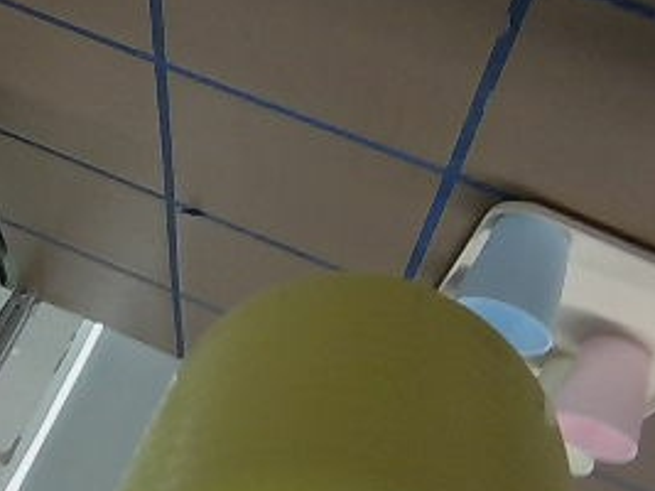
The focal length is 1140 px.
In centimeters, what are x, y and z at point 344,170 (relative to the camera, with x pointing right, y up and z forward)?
(1.3, 6.0, 91.1)

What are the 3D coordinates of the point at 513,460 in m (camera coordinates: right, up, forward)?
(0.023, -0.027, 0.145)

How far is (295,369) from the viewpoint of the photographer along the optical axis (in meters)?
0.15

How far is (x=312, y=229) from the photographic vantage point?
1.03m

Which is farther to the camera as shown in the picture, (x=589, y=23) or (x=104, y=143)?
(x=104, y=143)

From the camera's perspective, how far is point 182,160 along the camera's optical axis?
1.00m

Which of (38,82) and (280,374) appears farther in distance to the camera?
(38,82)

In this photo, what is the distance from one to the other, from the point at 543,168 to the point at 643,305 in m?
0.17

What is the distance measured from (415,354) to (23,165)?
1.06 m

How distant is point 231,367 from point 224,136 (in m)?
0.79

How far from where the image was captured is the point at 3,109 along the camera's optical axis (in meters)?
1.05

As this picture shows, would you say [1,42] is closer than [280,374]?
No

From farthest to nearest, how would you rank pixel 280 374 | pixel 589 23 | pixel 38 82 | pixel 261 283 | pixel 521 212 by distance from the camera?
pixel 261 283, pixel 38 82, pixel 521 212, pixel 589 23, pixel 280 374

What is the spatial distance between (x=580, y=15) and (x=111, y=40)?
14.91 inches

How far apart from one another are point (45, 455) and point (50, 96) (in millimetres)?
1770

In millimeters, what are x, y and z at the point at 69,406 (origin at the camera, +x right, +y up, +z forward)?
(-606, -379, 2656)

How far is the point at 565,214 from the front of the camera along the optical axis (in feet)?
2.76

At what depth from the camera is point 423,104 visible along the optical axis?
78.8cm

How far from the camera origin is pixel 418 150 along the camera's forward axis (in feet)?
2.77

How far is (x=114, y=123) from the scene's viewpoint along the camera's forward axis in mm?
991

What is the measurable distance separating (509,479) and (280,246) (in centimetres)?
95.0

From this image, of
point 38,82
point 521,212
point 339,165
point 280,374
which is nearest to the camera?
point 280,374

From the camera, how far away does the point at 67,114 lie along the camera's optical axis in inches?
39.90
